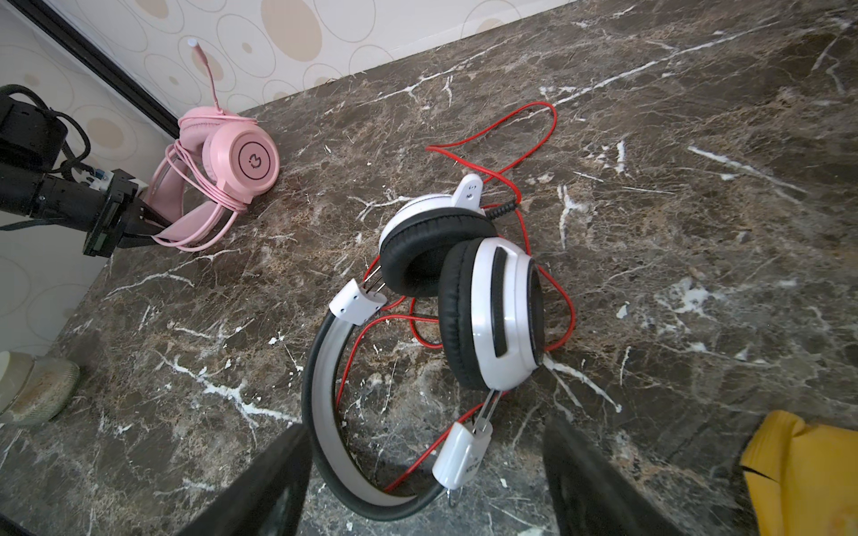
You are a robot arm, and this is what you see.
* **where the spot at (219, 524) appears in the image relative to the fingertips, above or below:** below
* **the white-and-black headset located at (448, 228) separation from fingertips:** 5.6 inches
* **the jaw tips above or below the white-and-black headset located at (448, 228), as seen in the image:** below
